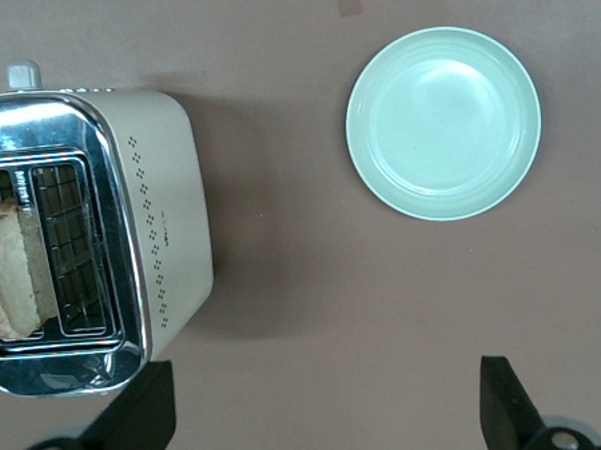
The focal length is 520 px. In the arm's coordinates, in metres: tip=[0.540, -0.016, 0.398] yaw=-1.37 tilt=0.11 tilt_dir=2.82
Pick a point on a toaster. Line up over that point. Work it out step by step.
Toaster: pixel (67, 235)
Where the gripper would land: (373, 166)
Error right in the picture: about -0.248 m
Error up in the picture: about -0.031 m
Picture right, in the arm's axes = (cos(yaw), sin(yaw)) = (cos(-1.37), sin(-1.37)) = (0.199, -0.980)
Picture up, in the arm's axes = (-sin(yaw), cos(yaw)) = (0.980, 0.199)
Move = error right * picture right + error up * picture up = -0.248 * (0.199, -0.980) + (-0.031) * (0.980, 0.199) = (-0.080, 0.237) m
New position = tip + move = (0.540, -0.016) + (-0.080, 0.237) = (0.460, 0.221) m
Length of the move = sqrt((-0.080)^2 + 0.237^2) = 0.250 m
Lined up already (within 0.02 m)? 0.250 >= 0.02, so no
